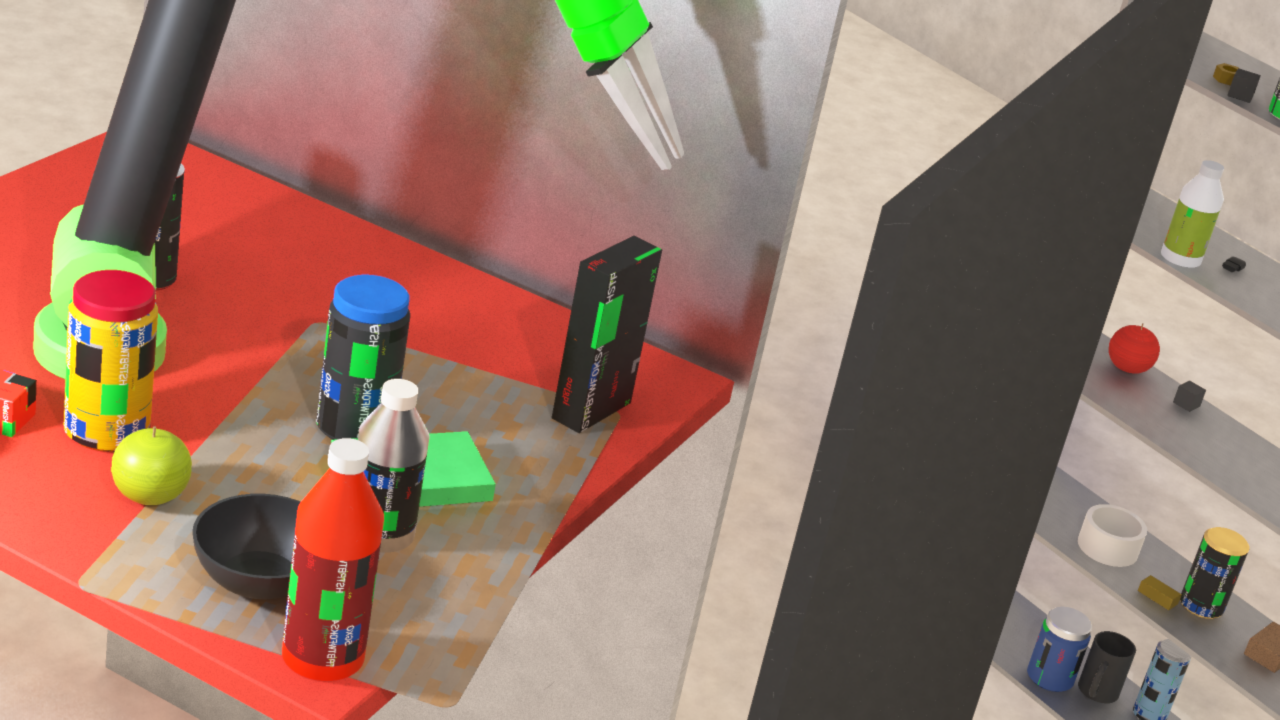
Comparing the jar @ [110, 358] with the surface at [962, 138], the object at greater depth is the surface at [962, 138].
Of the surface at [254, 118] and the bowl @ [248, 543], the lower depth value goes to the bowl @ [248, 543].
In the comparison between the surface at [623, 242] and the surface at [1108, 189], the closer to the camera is the surface at [1108, 189].
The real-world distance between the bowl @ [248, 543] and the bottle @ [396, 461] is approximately 0.15 metres.
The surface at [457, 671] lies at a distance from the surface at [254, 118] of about 0.92 metres.
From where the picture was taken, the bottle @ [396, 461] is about 1.78 metres away.
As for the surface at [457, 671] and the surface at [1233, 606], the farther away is the surface at [1233, 606].
